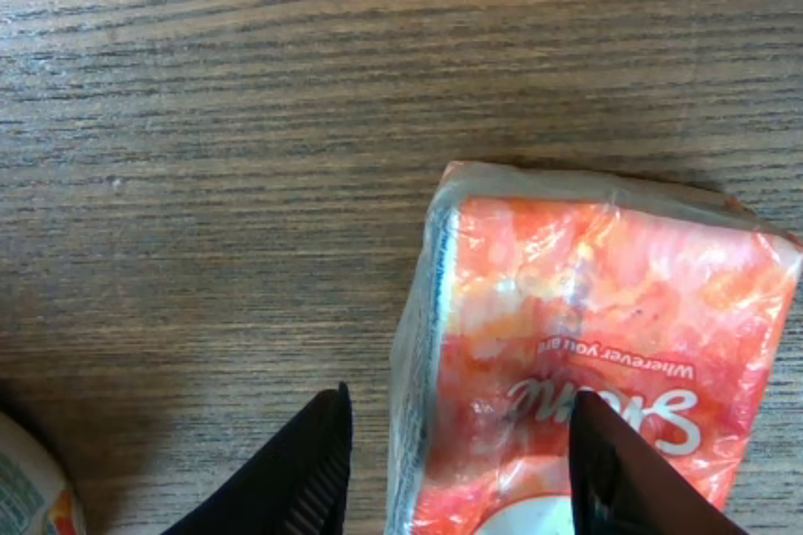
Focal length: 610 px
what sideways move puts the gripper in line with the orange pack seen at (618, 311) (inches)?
It's 0.9 in right.
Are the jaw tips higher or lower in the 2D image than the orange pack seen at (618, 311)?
The jaw tips are lower in the 2D image.
